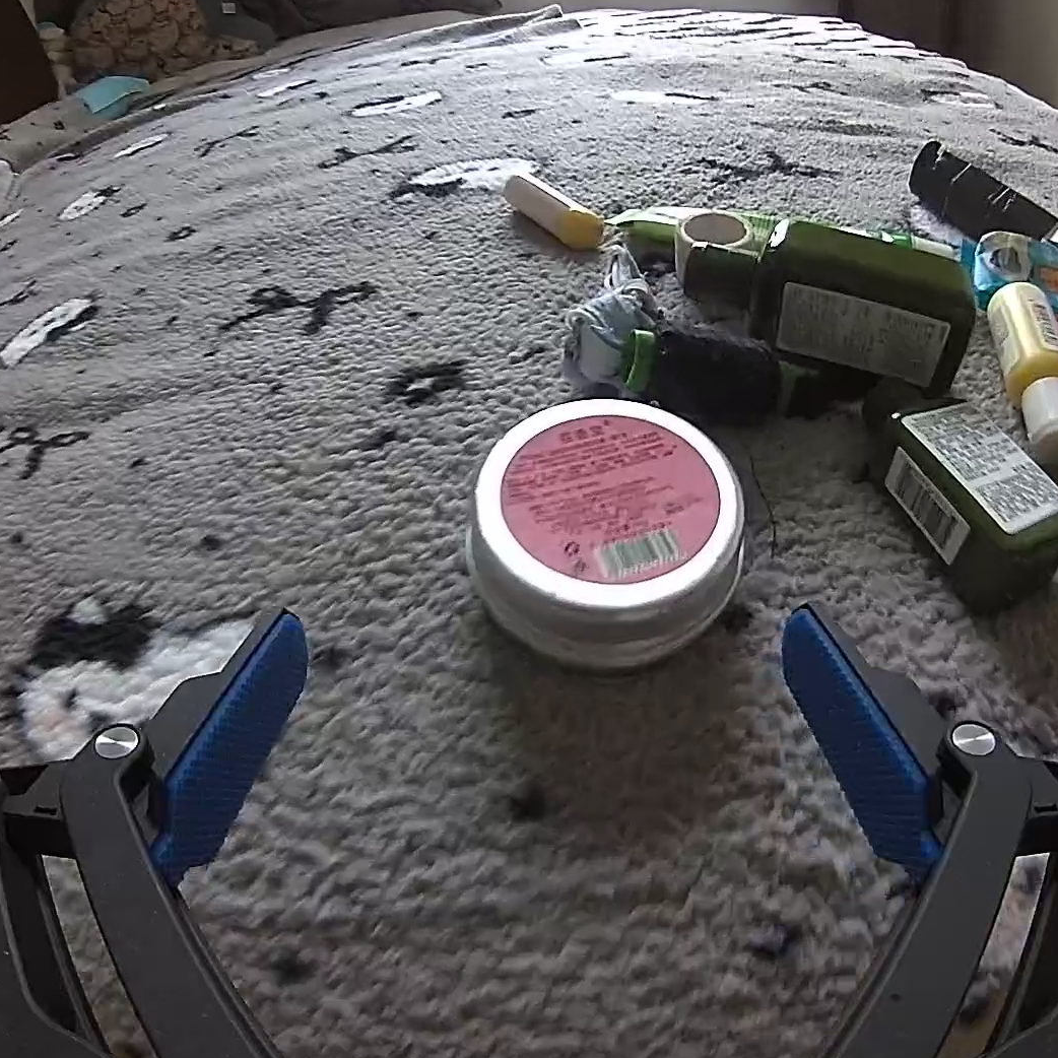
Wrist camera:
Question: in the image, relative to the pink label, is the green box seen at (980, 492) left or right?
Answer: Right.

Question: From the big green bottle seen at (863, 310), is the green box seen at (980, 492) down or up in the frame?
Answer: Down.

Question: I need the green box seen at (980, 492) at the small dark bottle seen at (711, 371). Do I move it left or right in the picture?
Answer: Left.

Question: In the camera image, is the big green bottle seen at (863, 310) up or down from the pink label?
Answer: Up.

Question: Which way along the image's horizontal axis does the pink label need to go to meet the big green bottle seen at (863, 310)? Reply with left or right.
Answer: Right.

